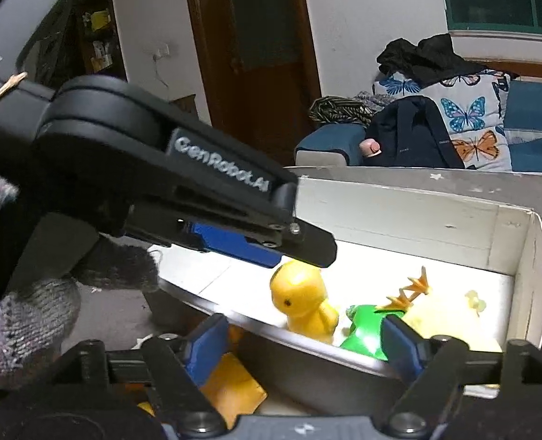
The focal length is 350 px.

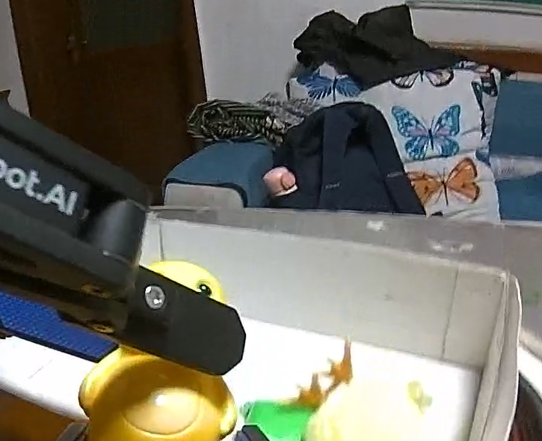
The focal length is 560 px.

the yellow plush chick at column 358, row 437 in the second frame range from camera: 208 mm
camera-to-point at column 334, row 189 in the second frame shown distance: 1334 mm
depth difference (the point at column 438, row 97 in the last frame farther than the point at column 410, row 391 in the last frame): 1366 mm
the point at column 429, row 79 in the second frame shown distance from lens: 1603 mm
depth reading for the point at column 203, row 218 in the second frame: 631 mm
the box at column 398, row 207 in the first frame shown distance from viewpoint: 310 mm
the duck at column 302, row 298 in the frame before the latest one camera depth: 202 mm
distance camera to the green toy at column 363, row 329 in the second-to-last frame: 204 mm
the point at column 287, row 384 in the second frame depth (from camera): 325 mm
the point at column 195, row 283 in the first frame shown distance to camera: 332 mm
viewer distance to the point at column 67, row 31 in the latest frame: 2424 mm
